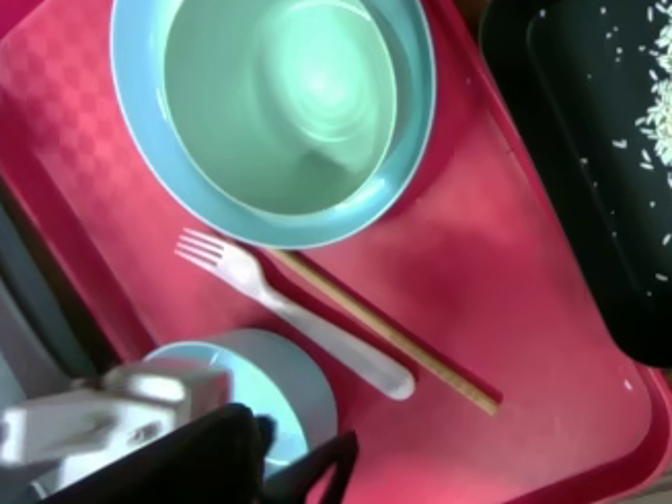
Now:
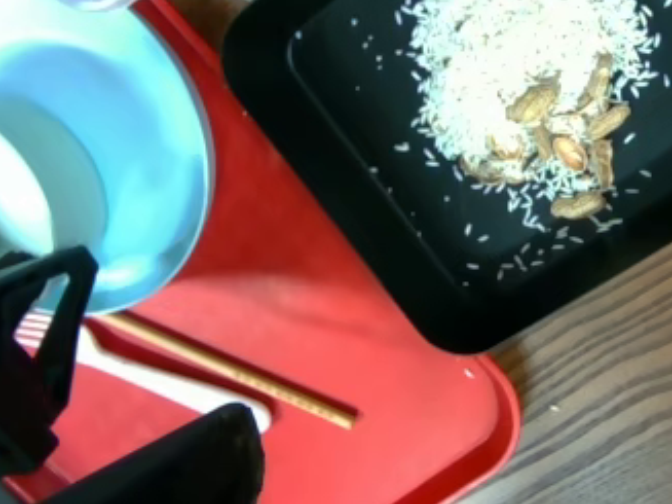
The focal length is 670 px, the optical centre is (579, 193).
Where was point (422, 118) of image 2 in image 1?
[648, 118]
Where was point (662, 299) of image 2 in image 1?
out of view
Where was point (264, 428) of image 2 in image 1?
[403, 398]
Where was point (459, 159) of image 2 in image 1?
out of view
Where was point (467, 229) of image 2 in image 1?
[665, 239]
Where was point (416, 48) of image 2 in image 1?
[660, 47]
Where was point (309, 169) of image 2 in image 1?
[535, 148]
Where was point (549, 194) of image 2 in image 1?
out of view
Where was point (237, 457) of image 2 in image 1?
on the gripper
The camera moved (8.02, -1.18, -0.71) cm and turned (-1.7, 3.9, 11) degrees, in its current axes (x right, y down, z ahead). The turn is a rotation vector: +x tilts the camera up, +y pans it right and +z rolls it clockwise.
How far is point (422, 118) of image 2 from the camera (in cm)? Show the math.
Match in image 1: (648, 118)
Lens distortion: small
Without the rotation = (648, 118) rotated by (1.7, -3.9, -11) degrees = (585, 91)
Disparity in x = 585 − 422 = 163 px
Pixels from centre = 585 − 579 = 6 px
Depth = (focal length × move right − pixels from centre × move ahead) / disparity = (670 × 8.02 − 6 × (-0.71)) / 163 = (5373.4 − (-4.26)) / 163 = 5377.66 / 163 = 33.0 cm
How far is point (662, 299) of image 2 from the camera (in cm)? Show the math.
Match in image 1: out of view, so can't triangulate
Depth ≈ 34.5 cm
